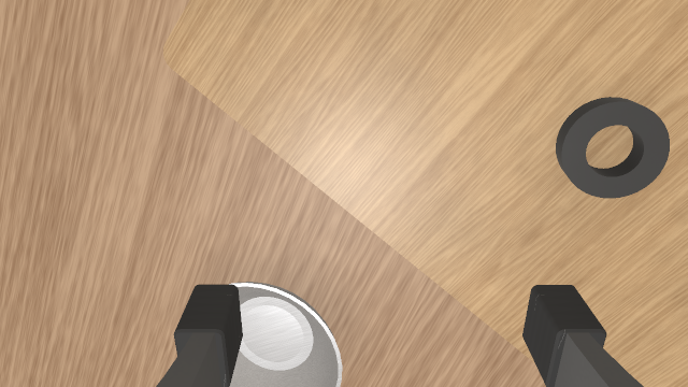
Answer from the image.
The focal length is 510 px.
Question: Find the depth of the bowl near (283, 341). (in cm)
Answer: That's 41.7 cm.

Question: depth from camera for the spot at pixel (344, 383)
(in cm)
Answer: Roughly 42.4 cm.

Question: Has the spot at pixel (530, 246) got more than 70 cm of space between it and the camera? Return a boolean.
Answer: False

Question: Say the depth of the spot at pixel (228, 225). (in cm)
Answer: About 39.7 cm from the camera.

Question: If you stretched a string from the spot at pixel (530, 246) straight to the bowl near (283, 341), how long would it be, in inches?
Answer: They're about 8.1 in apart.

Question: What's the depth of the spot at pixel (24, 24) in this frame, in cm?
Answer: Around 37.5 cm.

